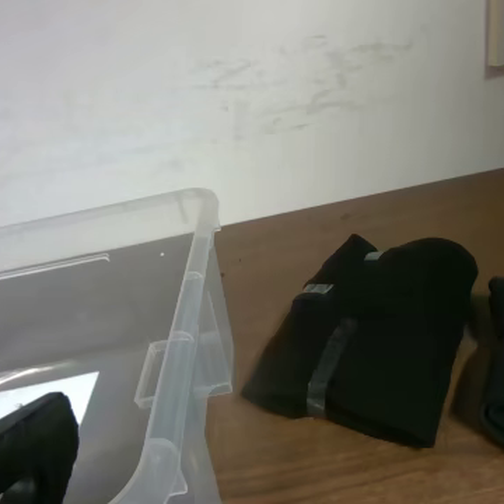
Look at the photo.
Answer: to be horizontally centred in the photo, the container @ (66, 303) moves right.
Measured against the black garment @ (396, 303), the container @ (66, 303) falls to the left in the image.
